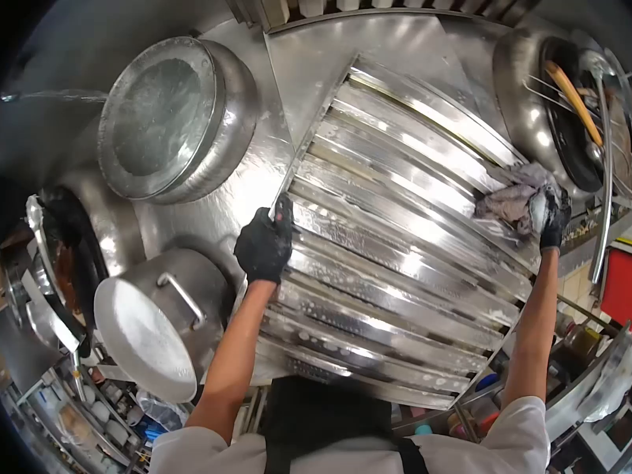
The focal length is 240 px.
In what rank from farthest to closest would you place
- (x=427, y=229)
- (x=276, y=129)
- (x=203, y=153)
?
1. (x=276, y=129)
2. (x=427, y=229)
3. (x=203, y=153)

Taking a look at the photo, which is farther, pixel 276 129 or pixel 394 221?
pixel 276 129

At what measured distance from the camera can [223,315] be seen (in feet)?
1.560

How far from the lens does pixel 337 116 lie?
0.392 meters

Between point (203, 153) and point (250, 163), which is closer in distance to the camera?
point (203, 153)

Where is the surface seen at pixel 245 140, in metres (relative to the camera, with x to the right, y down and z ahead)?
(-0.145, -0.194, 0.448)

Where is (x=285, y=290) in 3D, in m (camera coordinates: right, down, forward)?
(-0.057, 0.098, 0.443)

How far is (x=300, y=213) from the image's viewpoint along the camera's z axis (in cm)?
41.5

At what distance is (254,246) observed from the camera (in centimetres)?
38.6

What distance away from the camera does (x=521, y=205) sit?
0.343 meters

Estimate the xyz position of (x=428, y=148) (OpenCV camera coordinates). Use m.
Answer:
(0.193, -0.158, 0.370)

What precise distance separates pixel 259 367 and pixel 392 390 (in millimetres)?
332

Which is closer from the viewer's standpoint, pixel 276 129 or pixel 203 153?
pixel 203 153

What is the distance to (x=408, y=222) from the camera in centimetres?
41.1

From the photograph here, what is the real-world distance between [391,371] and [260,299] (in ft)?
1.136

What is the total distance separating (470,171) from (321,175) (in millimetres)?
275

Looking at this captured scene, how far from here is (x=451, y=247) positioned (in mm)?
412

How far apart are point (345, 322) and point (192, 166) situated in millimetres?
398

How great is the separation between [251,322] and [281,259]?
0.115 m

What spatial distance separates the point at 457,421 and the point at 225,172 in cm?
138.8

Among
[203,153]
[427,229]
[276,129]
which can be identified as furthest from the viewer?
[276,129]

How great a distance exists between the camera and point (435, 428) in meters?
0.832

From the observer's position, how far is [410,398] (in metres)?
0.484
